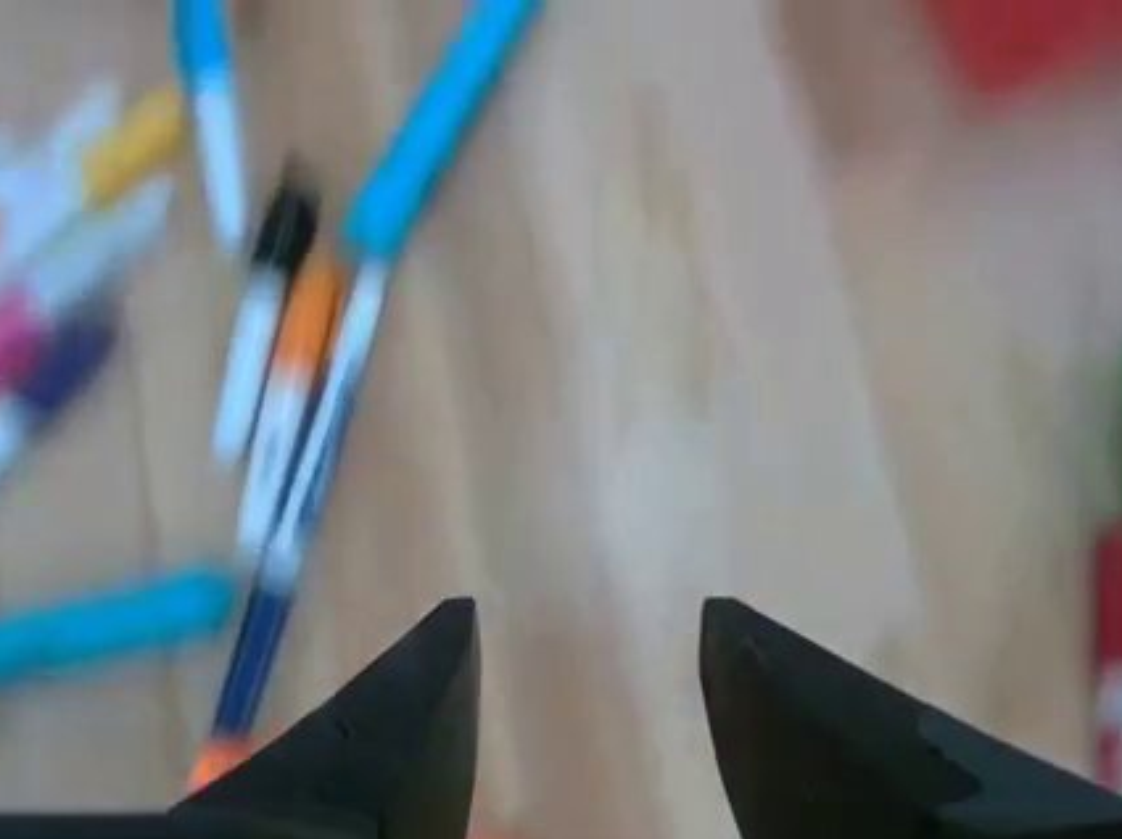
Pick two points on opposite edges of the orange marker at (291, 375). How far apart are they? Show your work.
Real span ≈ 8.8 cm
Edges: (241, 550), (328, 253)
Span in the image = sqrt((328 - 241)^2 + (550 - 253)^2) = 309 px
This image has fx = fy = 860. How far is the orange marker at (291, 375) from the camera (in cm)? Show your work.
Depth = focal length * real span / span in the image = 860 * 8.8 / 309 = 24.5 cm
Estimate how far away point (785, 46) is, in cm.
28.6
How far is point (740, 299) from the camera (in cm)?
26.9
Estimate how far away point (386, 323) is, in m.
0.256
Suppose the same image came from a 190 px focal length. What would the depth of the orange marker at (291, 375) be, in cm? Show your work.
Depth = focal length * real span / span in the image = 190 * 8.8 / 309 = 5.4 cm
